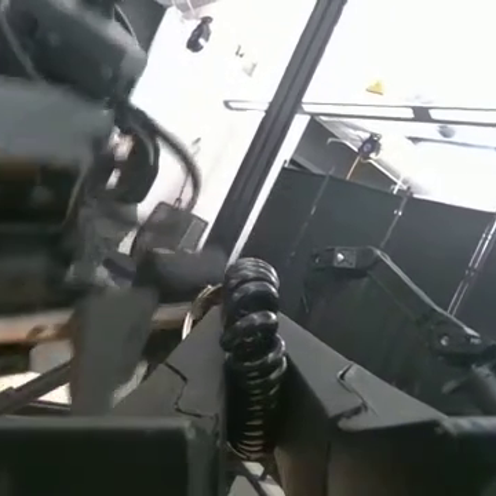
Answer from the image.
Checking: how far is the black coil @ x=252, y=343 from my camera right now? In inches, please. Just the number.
3.2
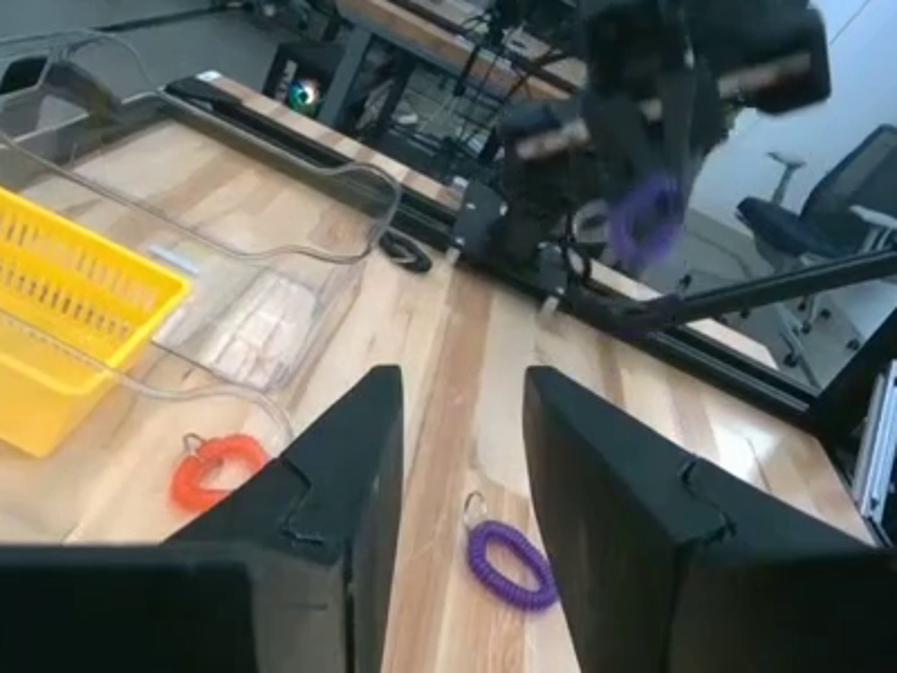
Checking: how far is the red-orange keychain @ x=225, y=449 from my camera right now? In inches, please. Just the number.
14.8
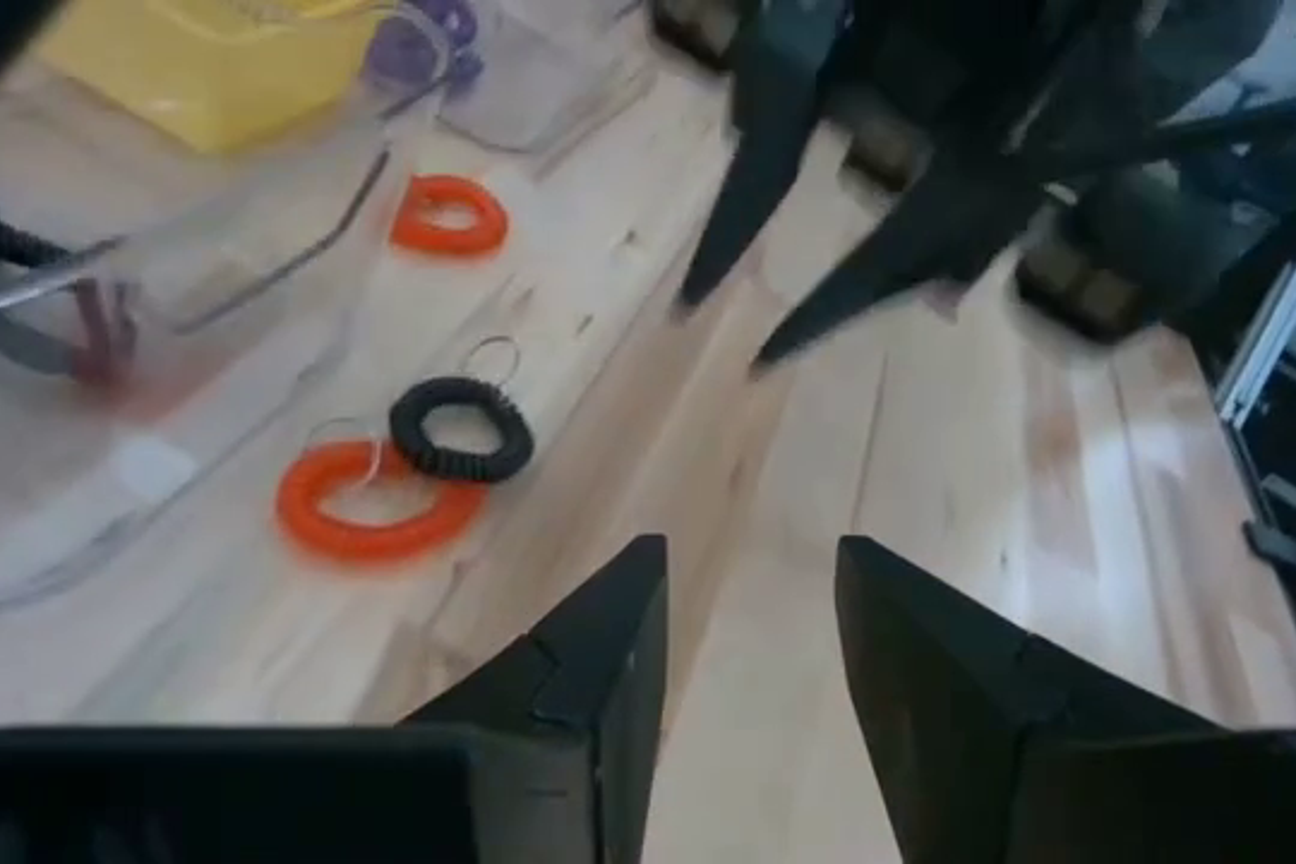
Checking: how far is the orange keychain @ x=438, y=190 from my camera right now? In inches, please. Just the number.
13.2
